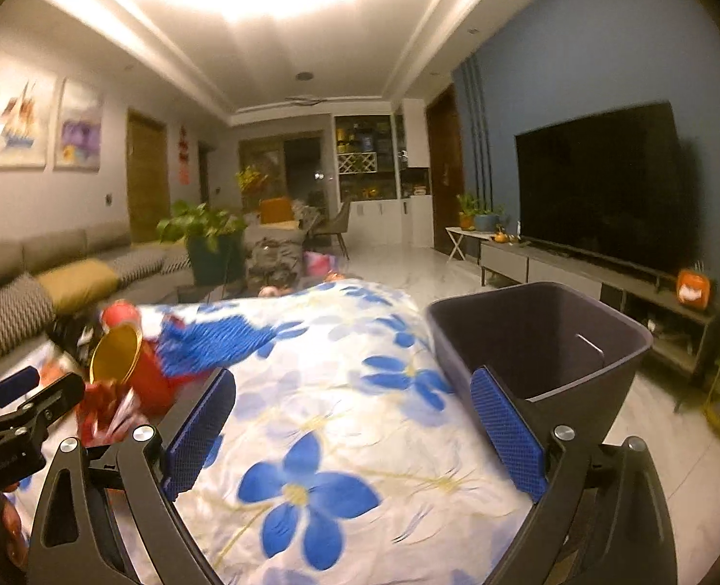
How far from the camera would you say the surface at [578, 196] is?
That's 1.41 m.
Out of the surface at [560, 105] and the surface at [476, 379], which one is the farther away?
That would be the surface at [560, 105].
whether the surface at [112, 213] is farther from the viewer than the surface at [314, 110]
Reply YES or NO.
NO
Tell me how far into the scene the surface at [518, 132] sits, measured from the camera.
Maybe 2.03 m.
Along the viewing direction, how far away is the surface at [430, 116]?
Depth: 3.93 m.
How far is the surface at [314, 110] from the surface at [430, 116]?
Close to 1.95 m.
